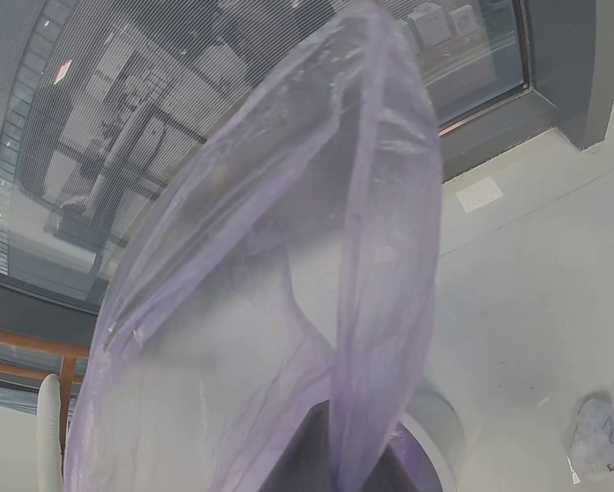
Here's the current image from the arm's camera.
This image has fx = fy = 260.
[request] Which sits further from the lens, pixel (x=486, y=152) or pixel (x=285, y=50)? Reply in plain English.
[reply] Ranking pixel (x=285, y=50) and pixel (x=486, y=152) by depth, the farther comes out as pixel (x=486, y=152).
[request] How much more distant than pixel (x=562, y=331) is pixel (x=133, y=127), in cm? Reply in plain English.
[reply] Along the viewing axis, pixel (x=133, y=127) lies beyond pixel (x=562, y=331) by 15.2 cm.
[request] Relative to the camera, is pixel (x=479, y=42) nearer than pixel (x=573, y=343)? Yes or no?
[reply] No
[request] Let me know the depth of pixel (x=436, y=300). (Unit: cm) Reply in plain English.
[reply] In camera coordinates, pixel (x=436, y=300) has a depth of 39.1 cm.
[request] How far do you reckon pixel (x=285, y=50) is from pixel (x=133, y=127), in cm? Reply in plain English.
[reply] Pixel (x=133, y=127) lies at a distance from pixel (x=285, y=50) of about 28.9 cm.
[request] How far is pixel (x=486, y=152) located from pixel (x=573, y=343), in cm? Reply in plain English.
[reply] From pixel (x=486, y=152) to pixel (x=573, y=343) it is 35.8 cm.
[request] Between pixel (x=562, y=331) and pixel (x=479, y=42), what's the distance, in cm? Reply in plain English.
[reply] In the real scene, pixel (x=562, y=331) and pixel (x=479, y=42) are separated by 48.4 cm, point to point.
